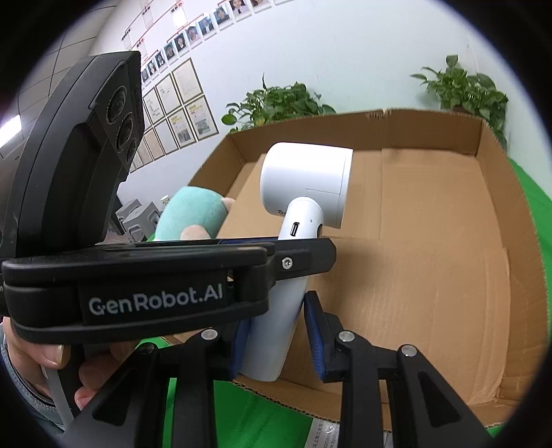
measured depth of the spot at 161,154: 1.68 m
camera range to the spot at 233,126: 1.23 m
less depth (the spot at 158,135 vs the spot at 450,246): The spot at 450,246
depth at the spot at 140,193: 2.33 m
